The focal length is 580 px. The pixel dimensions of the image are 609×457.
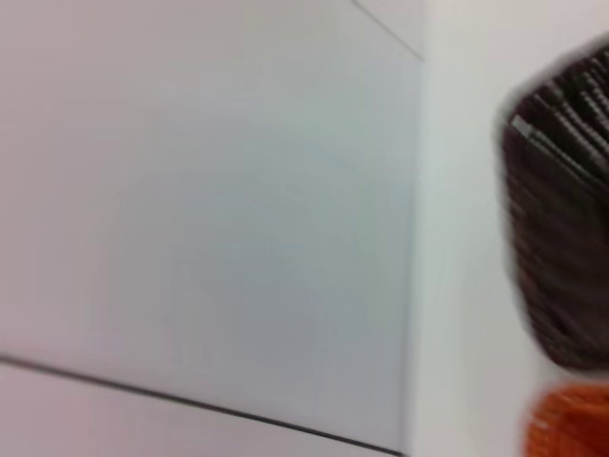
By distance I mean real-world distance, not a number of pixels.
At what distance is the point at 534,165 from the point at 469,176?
0.427 feet

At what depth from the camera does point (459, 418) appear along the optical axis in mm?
484

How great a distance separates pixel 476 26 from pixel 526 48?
0.08 metres

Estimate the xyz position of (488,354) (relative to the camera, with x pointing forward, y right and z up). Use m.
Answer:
(0.485, 0.158, -0.103)

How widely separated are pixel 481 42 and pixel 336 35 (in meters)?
0.16

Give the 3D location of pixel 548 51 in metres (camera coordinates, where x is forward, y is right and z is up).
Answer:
(0.558, 0.238, 0.171)

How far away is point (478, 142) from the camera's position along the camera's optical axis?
58.1cm

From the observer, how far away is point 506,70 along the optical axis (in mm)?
587

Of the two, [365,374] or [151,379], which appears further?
[365,374]

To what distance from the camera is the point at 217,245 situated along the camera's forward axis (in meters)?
0.43

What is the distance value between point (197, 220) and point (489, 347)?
0.867 feet

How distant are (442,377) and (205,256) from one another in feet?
0.79

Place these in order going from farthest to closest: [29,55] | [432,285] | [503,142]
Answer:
[432,285] → [503,142] → [29,55]

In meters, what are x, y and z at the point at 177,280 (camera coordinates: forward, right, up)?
(0.396, -0.082, -0.034)

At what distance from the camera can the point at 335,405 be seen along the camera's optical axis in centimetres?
47.7

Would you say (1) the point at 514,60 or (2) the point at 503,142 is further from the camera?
(1) the point at 514,60

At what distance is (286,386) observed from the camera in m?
0.44

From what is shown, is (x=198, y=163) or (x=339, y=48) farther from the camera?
(x=339, y=48)

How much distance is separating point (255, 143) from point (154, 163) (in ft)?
0.33

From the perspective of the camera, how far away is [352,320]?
514 mm

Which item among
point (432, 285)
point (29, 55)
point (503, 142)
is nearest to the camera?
point (29, 55)

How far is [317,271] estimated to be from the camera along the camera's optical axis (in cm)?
49.6

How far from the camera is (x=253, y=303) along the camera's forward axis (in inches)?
17.24
